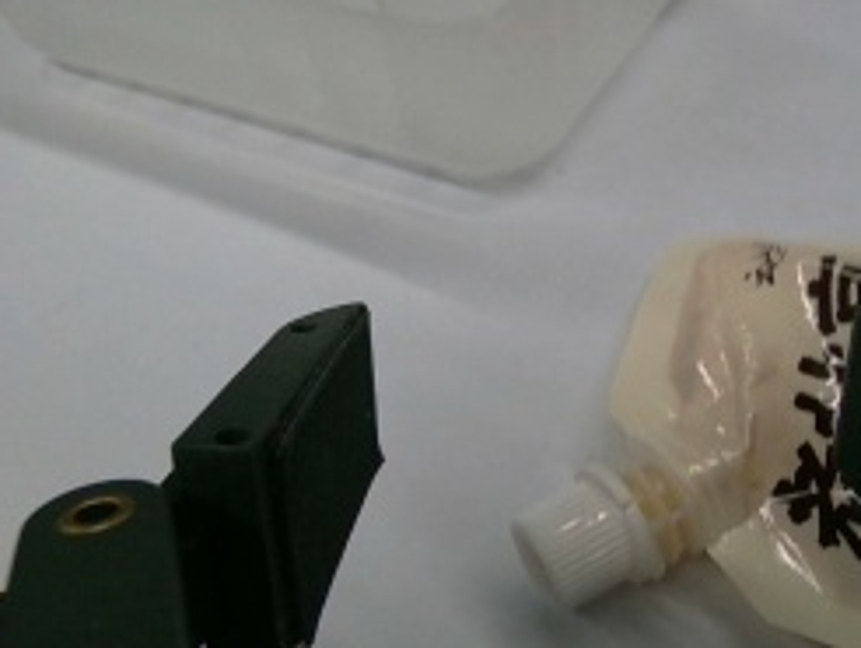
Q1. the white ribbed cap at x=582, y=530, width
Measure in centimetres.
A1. 2.2 cm

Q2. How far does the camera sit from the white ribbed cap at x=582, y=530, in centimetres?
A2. 12.9 cm

